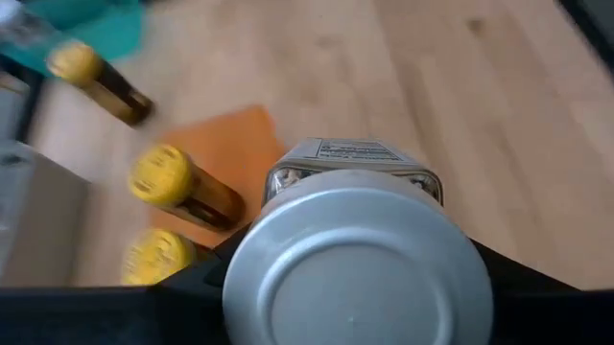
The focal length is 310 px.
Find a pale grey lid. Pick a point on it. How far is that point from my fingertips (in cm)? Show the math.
Where the fingertips would meet: at (338, 229), depth ≈ 11.0 cm
Pale grey lid: at (357, 269), depth ≈ 4.7 cm
Forward = object depth − fingertip depth = 4.7 − 11.0 = -6.3 cm
Right of the fingertips ≈ -0.3 cm
Down from the fingertips ≈ -0.5 cm
Total distance = √(forward² + right² + down²) = √((-6.3)² + (-0.3)² + (-0.5)²) = 6.3 cm
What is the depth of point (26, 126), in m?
0.468
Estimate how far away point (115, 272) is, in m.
0.341
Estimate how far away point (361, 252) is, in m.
0.047
